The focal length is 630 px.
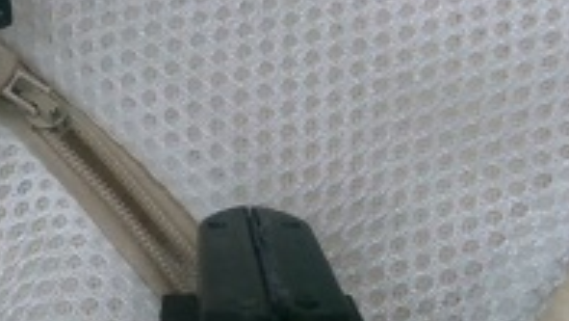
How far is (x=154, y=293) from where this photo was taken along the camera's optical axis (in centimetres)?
9.9

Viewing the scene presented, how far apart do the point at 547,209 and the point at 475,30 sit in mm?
33

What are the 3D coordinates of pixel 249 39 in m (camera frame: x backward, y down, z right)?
(-0.117, -0.022, -0.007)

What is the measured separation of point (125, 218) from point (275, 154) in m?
0.028

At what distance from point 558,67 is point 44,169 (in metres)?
0.089

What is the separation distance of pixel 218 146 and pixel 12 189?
3.6cm

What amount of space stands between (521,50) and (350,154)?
34mm

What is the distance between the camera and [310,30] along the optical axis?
11.8 centimetres

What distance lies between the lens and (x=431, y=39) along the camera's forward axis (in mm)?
116

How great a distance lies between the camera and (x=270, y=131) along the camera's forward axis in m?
0.111

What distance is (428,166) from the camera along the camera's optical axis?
0.109 metres

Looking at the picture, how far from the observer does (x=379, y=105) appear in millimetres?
113

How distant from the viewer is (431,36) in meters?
0.117

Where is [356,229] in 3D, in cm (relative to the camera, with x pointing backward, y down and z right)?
(-10.5, 1.2, 1.1)

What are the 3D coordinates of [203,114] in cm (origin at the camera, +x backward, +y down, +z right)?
(-11.2, -0.8, -1.5)

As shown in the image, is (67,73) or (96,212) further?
(67,73)

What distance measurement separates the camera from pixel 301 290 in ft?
0.242

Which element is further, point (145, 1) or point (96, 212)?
point (145, 1)

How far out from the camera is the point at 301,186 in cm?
10.7
